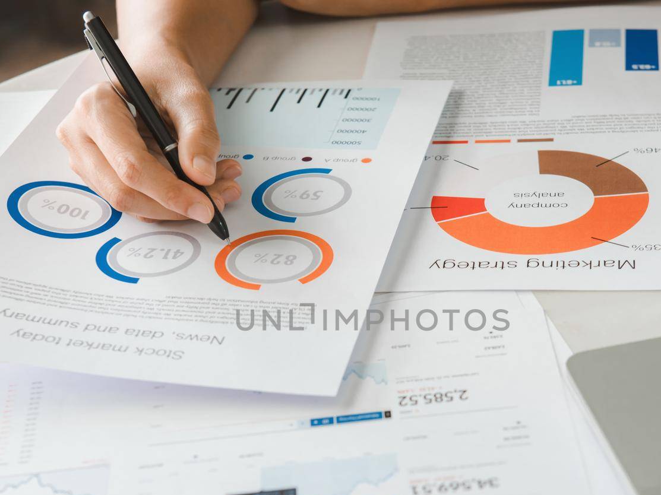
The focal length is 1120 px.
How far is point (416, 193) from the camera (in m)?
0.586
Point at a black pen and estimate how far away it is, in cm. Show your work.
Pixel: (142, 106)
Endpoints: (84, 13), (228, 241)
Size in the image = √((228 - 84)² + (241 - 13)²) = 270 px
Real size ≈ 13.9 cm
Depth = focal length · real size / size in the image = 1120 · 13.9 / 270 = 57.7 cm
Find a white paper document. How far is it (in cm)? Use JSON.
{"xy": [584, 152], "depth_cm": 59.9}
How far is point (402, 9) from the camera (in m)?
0.750
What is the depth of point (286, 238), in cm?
55.2
